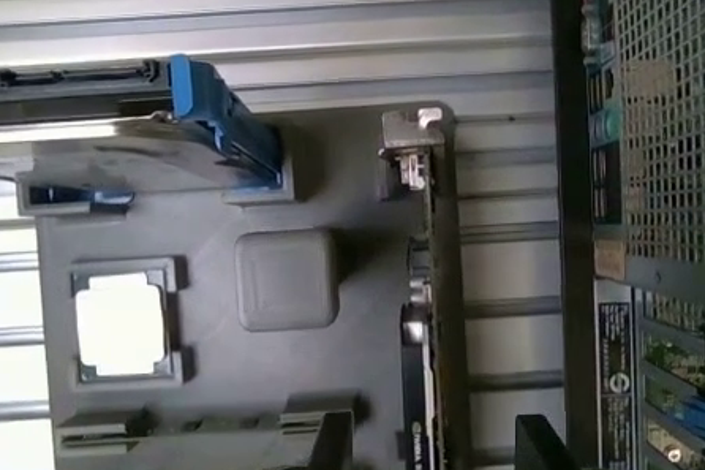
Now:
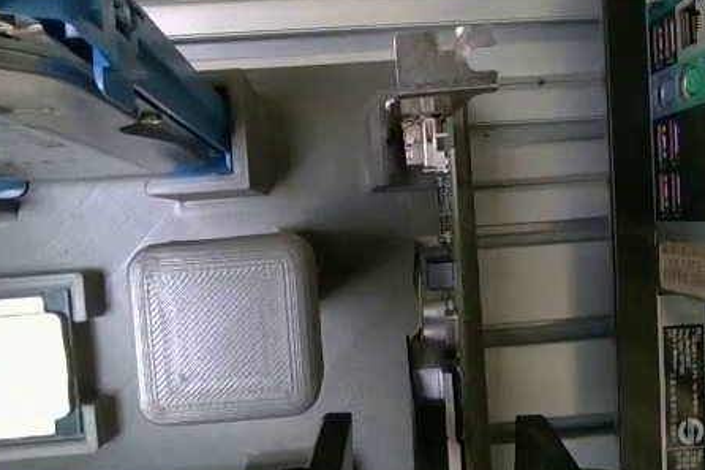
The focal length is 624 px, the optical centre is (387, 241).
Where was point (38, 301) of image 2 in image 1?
[143, 277]
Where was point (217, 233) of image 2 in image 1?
[270, 230]
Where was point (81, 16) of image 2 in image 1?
[217, 117]
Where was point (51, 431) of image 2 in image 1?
[150, 370]
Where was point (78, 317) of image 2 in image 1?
[170, 289]
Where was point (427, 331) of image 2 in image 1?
[413, 298]
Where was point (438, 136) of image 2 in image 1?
[419, 167]
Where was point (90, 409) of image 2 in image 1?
[178, 355]
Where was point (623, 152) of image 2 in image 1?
[568, 173]
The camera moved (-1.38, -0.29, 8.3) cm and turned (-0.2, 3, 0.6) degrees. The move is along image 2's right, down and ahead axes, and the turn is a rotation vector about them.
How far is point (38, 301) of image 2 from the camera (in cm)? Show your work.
In image 1: (143, 277)
Lens distortion: small
With the camera's turn undone = (143, 277) rotated by (0.2, -3, -0.6) degrees = (105, 278)
Shift in x = 105 − 38 = 67 px
Pixels from centre = 105 − 387 = -282 px
Depth = (focal length × move right − pixels from centre × move ahead) ÷ shift = (624 × (-1.38) − (-282) × 8.3) ÷ 67 = (-861.12 − (-2340.6)) ÷ 67 = 1479.48 ÷ 67 = 22.1 cm
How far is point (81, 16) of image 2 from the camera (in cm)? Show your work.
In image 1: (217, 117)
Lens distortion: small
With the camera's turn undone = (217, 117) rotated by (0.2, -3, -0.6) degrees = (180, 115)
Shift in x = 180 − 81 = 99 px
Pixels from centre = 180 − 387 = -207 px
Depth = (focal length × move right − pixels from centre × move ahead) ÷ shift = (624 × (-1.38) − (-207) × 8.3) ÷ 99 = (-861.12 − (-1718.1)) ÷ 99 = 856.98 ÷ 99 = 8.7 cm
